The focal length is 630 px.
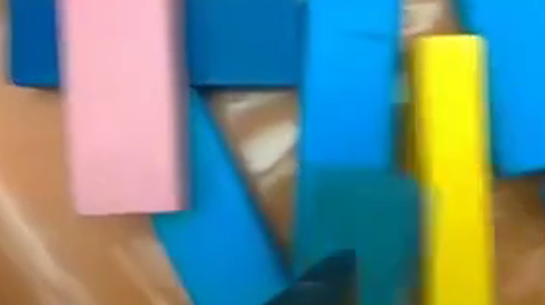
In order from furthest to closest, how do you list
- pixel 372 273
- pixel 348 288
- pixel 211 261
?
pixel 211 261
pixel 372 273
pixel 348 288

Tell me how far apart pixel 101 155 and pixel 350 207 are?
5.7cm

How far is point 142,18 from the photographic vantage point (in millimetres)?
147

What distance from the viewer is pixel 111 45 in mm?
148

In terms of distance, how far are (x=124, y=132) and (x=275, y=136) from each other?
0.041 m

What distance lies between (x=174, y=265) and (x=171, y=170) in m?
0.028

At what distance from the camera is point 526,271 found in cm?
16.4

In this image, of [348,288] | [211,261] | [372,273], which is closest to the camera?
[348,288]

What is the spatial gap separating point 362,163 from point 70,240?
0.083 m

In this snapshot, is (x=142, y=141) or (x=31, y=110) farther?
(x=31, y=110)

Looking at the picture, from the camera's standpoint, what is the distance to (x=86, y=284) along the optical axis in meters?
0.179

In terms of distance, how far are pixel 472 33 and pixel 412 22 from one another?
0.066 feet

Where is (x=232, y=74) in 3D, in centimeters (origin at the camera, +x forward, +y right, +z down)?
(16.2, -0.9, -1.9)

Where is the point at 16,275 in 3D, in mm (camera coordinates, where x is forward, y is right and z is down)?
(177, -66, 32)

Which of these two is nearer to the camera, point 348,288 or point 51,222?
point 348,288

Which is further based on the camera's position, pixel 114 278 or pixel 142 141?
pixel 114 278

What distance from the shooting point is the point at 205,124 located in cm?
16.1

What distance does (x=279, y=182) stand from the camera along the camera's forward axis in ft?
0.565

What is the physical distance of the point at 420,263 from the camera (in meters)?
0.144

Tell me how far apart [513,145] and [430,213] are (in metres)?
0.030

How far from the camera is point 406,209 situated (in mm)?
137

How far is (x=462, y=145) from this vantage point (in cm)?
14.0

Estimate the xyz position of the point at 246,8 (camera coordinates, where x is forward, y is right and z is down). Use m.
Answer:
(0.161, -0.006, -0.036)
